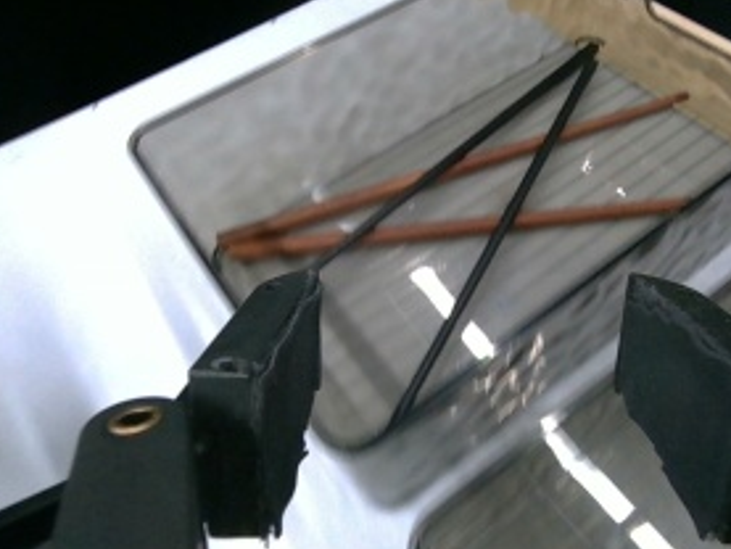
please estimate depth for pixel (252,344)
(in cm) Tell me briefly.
Measured from the camera, pixel (252,344) is 8 centimeters away.

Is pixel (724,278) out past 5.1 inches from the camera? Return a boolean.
True

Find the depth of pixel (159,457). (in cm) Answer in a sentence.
From where the picture was taken, pixel (159,457) is about 6 centimeters away.

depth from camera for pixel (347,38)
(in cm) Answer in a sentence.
Relative to the camera, pixel (347,38) sits at a depth of 25 centimeters.

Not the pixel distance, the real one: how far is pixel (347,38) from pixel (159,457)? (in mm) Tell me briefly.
The straight-line distance between pixel (347,38) and pixel (159,457) is 220 millimeters.

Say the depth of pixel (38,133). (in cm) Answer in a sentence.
From the viewpoint of this photo, pixel (38,133) is 36 centimeters away.

